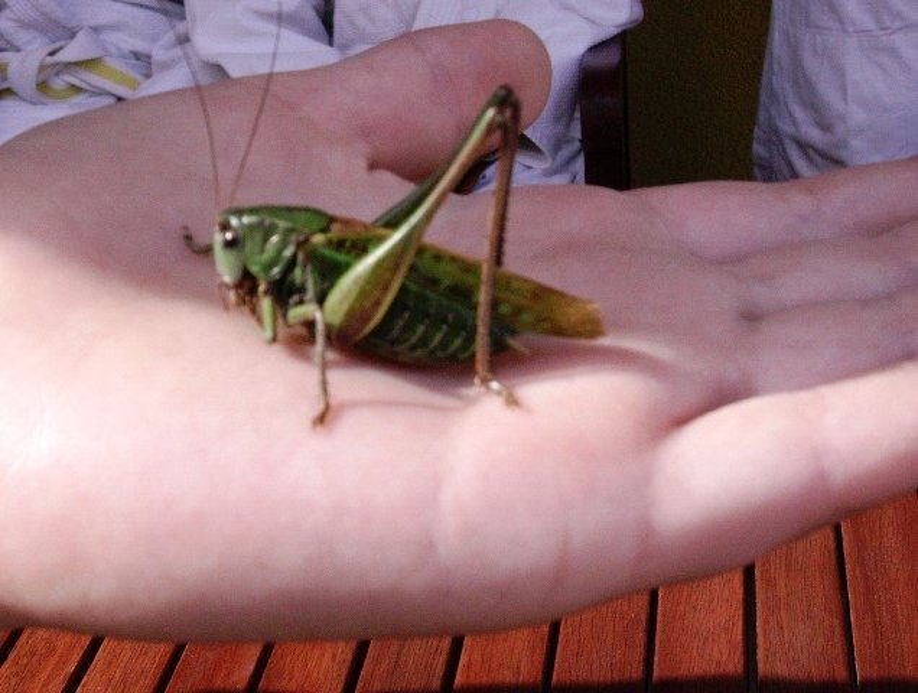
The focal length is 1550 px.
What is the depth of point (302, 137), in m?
0.20
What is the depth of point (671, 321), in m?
0.18
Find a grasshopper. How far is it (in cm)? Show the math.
Pixel: (393, 273)
Endpoints: (188, 244), (595, 308)
Apparent size = sqrt((595 - 188)**2 + (308 - 244)**2) = 412 px
Physical size ~ 4.4 cm
Depth = focal length * physical size / apparent size = 1550 * 4.4 / 412 = 16.6 cm
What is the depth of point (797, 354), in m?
0.17
